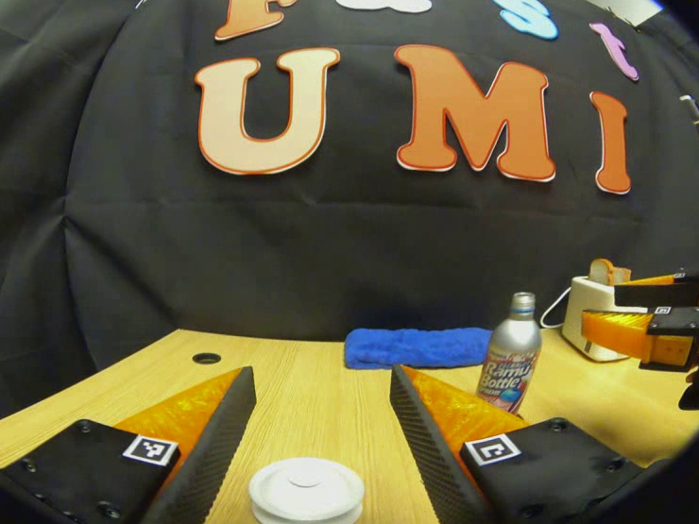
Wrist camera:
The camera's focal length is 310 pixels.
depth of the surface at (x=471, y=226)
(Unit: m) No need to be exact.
Somewhere near 0.57 m.
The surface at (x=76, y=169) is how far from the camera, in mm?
Somewhere near 449 mm.
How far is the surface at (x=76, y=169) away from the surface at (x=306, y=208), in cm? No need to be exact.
About 56 cm, straight-line.
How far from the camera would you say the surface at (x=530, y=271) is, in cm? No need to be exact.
Maybe 59 cm.
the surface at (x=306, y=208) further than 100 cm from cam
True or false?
False
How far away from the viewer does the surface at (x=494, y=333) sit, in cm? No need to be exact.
The depth is 30 cm.
